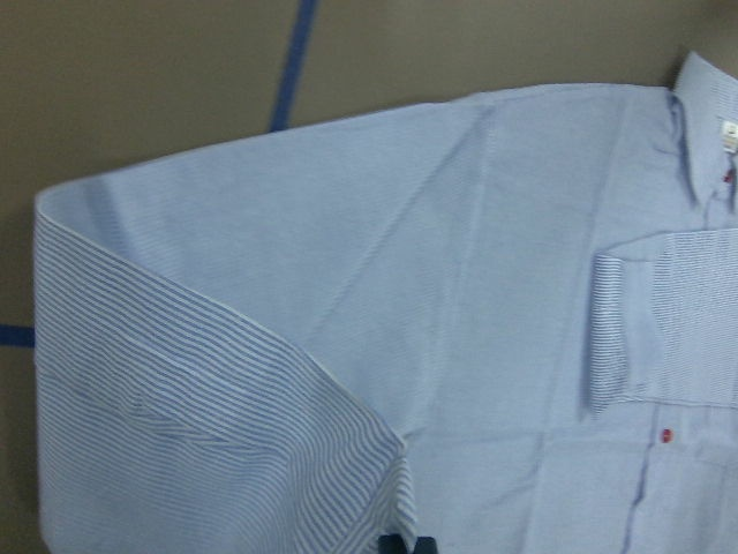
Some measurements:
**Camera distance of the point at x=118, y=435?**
242 mm.

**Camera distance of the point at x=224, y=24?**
273 mm.

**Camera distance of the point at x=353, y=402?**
214 mm.

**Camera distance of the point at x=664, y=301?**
455 mm.

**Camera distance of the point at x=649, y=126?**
420 mm.

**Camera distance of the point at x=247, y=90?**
282 mm.

